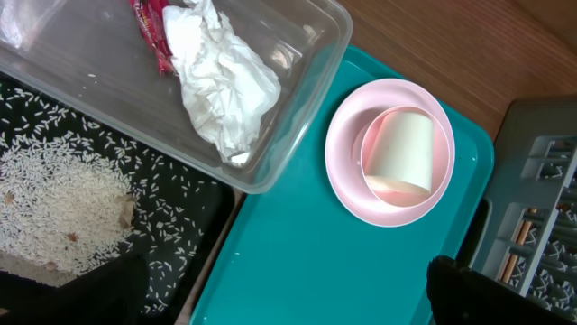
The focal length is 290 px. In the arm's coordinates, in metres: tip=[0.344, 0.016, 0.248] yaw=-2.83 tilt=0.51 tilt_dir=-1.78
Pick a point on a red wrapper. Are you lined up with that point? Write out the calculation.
Red wrapper: at (159, 45)
Where the gripper would land: (230, 187)
Offset right in the image: about -0.071 m
Offset up in the image: about 0.142 m
Image right, in the arm's axes = (cos(yaw), sin(yaw)) = (cos(-2.83), sin(-2.83)) = (-0.952, -0.307)
Image up, in the arm's axes = (-sin(yaw), cos(yaw)) = (0.307, -0.952)
Move = offset right * image right + offset up * image up = -0.071 * (-0.952, -0.307) + 0.142 * (0.307, -0.952) = (0.111, -0.113) m
Target = tip + move = (0.344, 0.016) + (0.111, -0.113) = (0.455, -0.097) m
Distance to move = sqrt(0.111^2 + (-0.113)^2) = 0.158 m
Lined up (within 0.02 m)? 0.158 >= 0.02, so no
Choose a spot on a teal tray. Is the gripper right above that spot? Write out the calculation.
Teal tray: at (313, 267)
Where the gripper would land: (230, 187)
Offset right in the image: about 0.104 m
Offset up in the image: about -0.104 m
Image right, in the arm's axes = (cos(yaw), sin(yaw)) = (cos(-2.83), sin(-2.83)) = (-0.952, -0.307)
Image up, in the arm's axes = (-sin(yaw), cos(yaw)) = (0.307, -0.952)
Move = offset right * image right + offset up * image up = 0.104 * (-0.952, -0.307) + (-0.104) * (0.307, -0.952) = (-0.131, 0.067) m
Target = tip + move = (0.344, 0.016) + (-0.131, 0.067) = (0.213, 0.083) m
Distance to move = sqrt((-0.131)^2 + 0.067^2) = 0.147 m
Lined up (within 0.02 m)? 0.147 >= 0.02, so no
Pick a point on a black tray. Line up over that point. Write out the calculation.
Black tray: at (207, 204)
Where the gripper would land: (230, 187)
Offset right in the image: about -0.025 m
Offset up in the image: about -0.019 m
Image right, in the arm's axes = (cos(yaw), sin(yaw)) = (cos(-2.83), sin(-2.83)) = (-0.952, -0.307)
Image up, in the arm's axes = (-sin(yaw), cos(yaw)) = (0.307, -0.952)
Move = offset right * image right + offset up * image up = -0.025 * (-0.952, -0.307) + (-0.019) * (0.307, -0.952) = (0.018, 0.026) m
Target = tip + move = (0.344, 0.016) + (0.018, 0.026) = (0.362, 0.042) m
Distance to move = sqrt(0.018^2 + 0.026^2) = 0.032 m
Lined up to begin with (within 0.02 m)? 0.032 >= 0.02, so no
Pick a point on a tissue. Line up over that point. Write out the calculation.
Tissue: at (231, 86)
Where the gripper would land: (230, 187)
Offset right in the image: about -0.002 m
Offset up in the image: about 0.108 m
Image right, in the arm's axes = (cos(yaw), sin(yaw)) = (cos(-2.83), sin(-2.83)) = (-0.952, -0.307)
Image up, in the arm's axes = (-sin(yaw), cos(yaw)) = (0.307, -0.952)
Move = offset right * image right + offset up * image up = -0.002 * (-0.952, -0.307) + 0.108 * (0.307, -0.952) = (0.035, -0.102) m
Target = tip + move = (0.344, 0.016) + (0.035, -0.102) = (0.379, -0.086) m
Distance to move = sqrt(0.035^2 + (-0.102)^2) = 0.108 m
Lined up to begin with (within 0.02 m)? 0.108 >= 0.02, so no
